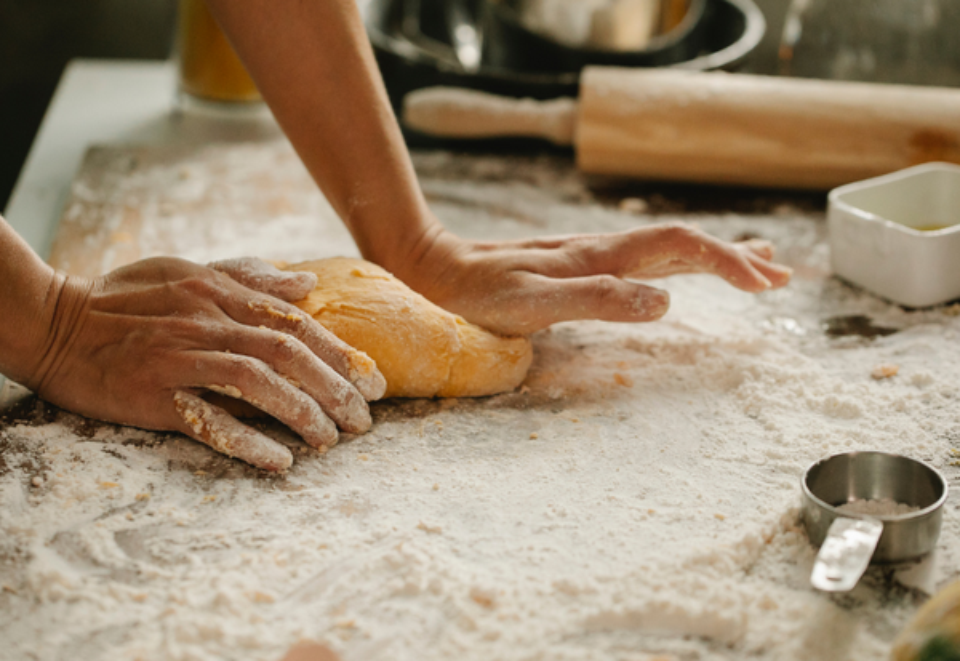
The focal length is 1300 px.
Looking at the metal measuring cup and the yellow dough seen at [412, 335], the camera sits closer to the metal measuring cup.
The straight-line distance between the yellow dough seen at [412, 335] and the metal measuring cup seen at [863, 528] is 25cm.
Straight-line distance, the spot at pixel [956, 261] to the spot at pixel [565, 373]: 25cm.
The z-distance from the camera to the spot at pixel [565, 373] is 72cm.
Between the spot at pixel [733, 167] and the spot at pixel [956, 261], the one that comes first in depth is the spot at pixel [956, 261].
